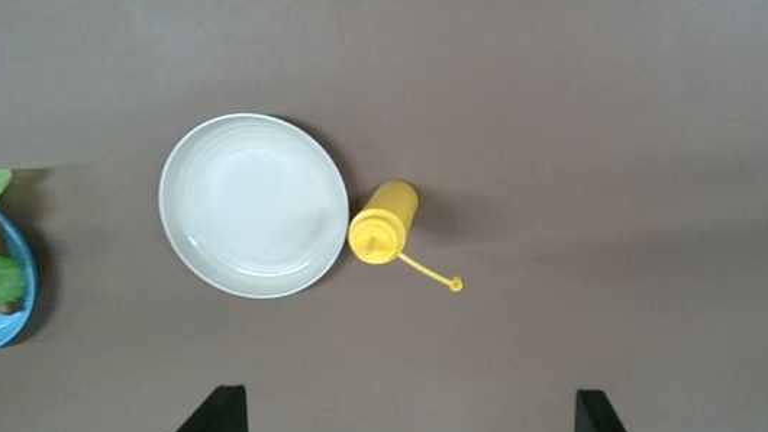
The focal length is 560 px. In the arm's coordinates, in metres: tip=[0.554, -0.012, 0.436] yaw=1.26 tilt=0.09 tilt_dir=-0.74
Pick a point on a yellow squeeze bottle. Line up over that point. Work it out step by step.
Yellow squeeze bottle: pixel (380, 228)
Going straight down, the gripper lands at: (454, 172)
Error right in the image ≈ -0.055 m
Error up in the image ≈ -0.021 m
Image right, in the arm's axes = (cos(yaw), sin(yaw)) = (cos(1.26), sin(1.26)) = (0.306, 0.952)
Image up, in the arm's axes = (-sin(yaw), cos(yaw)) = (-0.952, 0.306)
Move = error right * image right + error up * image up = -0.055 * (0.306, 0.952) + (-0.021) * (-0.952, 0.306) = (0.003, -0.059) m
Target = tip + move = (0.554, -0.012) + (0.003, -0.059) = (0.557, -0.071) m
Length of the move = sqrt(0.003^2 + (-0.059)^2) = 0.059 m
Lined up to begin with (within 0.02 m)? 0.059 >= 0.02, so no
